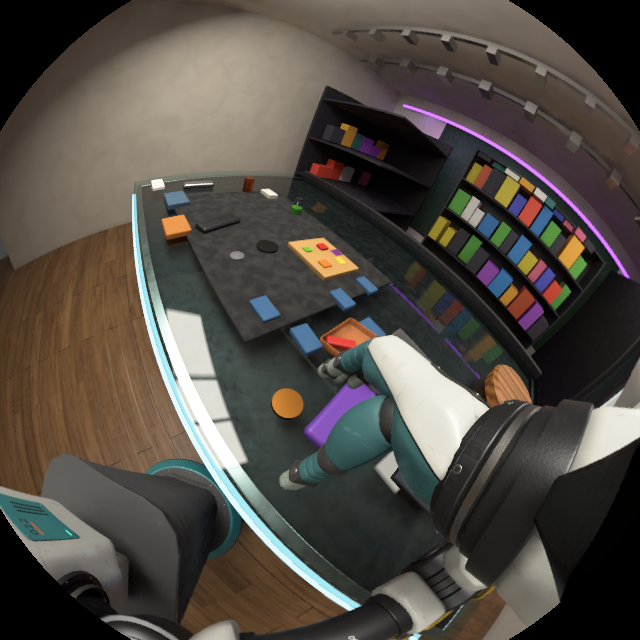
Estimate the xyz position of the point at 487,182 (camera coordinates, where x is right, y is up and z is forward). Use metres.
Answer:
(2.352, 1.931, 2.093)

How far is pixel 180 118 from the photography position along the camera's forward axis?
152.4cm

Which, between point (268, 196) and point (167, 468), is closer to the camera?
point (167, 468)

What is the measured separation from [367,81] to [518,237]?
3712 mm

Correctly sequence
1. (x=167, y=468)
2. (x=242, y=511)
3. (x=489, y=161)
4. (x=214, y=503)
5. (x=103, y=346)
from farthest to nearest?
(x=489, y=161)
(x=103, y=346)
(x=167, y=468)
(x=214, y=503)
(x=242, y=511)

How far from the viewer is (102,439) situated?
2.491 feet

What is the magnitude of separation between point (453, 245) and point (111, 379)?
4297mm

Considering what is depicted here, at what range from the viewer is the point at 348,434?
0.093m

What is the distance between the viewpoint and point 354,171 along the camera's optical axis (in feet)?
10.537

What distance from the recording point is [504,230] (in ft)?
7.330

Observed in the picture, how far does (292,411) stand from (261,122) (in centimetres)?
357.9

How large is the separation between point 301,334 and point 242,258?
40.0 cm

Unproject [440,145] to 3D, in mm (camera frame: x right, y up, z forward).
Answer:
(1982, 2871, 2508)

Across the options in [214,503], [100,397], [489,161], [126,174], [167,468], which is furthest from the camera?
[489,161]

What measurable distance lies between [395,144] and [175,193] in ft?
12.821

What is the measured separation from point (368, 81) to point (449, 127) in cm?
171.6

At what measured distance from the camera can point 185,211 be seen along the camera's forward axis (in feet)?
3.018

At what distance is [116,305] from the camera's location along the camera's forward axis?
1356 millimetres

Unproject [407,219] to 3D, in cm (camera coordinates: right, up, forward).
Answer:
(157.5, 180.9, 354.2)

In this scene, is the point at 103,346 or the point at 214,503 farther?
the point at 103,346

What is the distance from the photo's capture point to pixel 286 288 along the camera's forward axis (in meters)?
0.768

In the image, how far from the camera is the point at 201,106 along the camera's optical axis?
5.112 feet

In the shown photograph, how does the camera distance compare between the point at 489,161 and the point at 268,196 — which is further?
the point at 489,161
